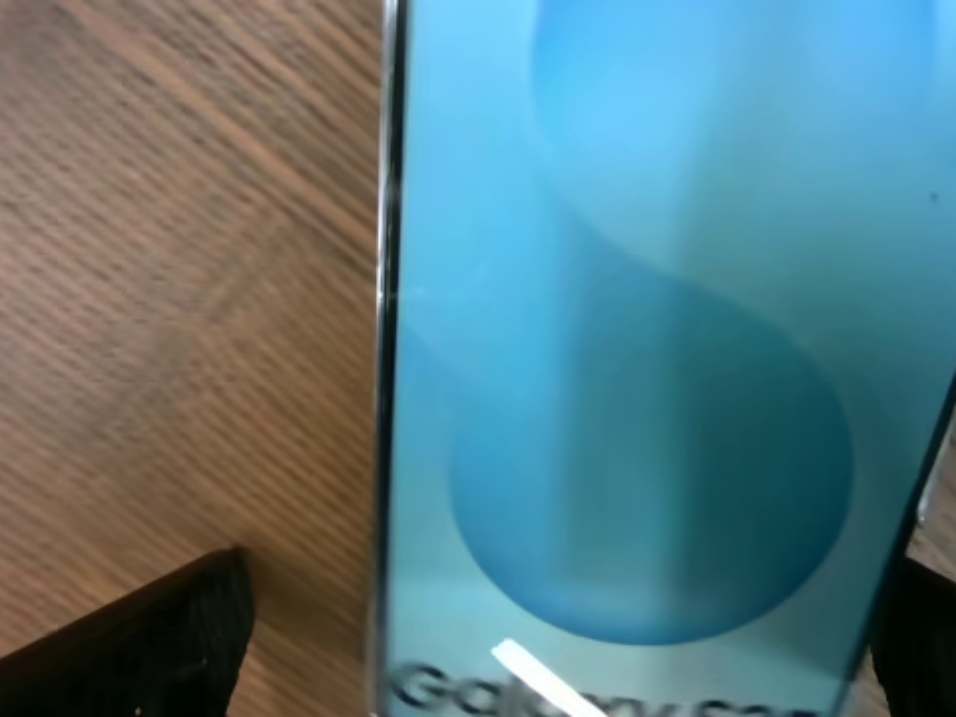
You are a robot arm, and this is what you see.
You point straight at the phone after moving 0.017 m right and 0.058 m up.
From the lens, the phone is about 0.072 m away.
